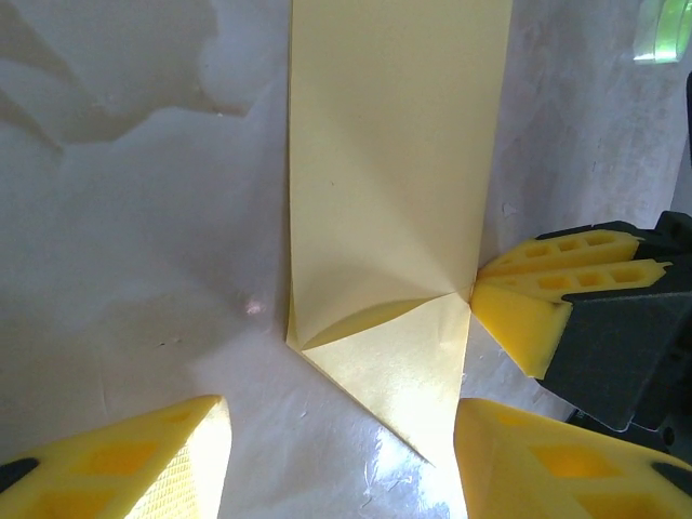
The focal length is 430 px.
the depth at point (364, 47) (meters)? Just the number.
0.106
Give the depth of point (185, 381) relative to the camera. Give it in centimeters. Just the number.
9.2
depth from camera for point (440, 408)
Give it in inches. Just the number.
7.2
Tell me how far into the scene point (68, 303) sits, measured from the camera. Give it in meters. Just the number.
0.072
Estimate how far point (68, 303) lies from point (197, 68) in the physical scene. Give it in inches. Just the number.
1.9
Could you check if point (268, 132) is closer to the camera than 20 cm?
yes
